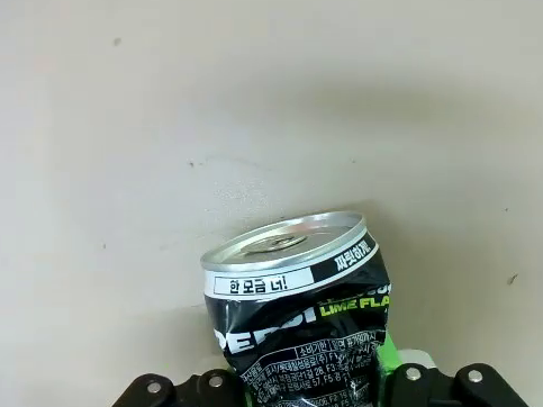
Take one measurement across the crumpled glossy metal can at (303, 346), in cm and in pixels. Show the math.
True size ≈ 4.7 cm
Endpoints: (229, 366), (387, 324)
Size in pixels = √((387 − 229)² + (366 − 324)²) = 163 px
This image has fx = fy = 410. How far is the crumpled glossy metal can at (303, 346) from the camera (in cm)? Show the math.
Depth = focal length × true size ÷ size in pixels = 410 × 4.7 ÷ 163 = 11.8 cm
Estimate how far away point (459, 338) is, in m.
0.164
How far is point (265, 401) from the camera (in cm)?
11.1
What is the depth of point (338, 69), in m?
0.146
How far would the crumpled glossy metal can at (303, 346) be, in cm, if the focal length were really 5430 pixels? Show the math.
Depth = focal length × true size ÷ size in pixels = 5430 × 4.7 ÷ 163 = 156.6 cm
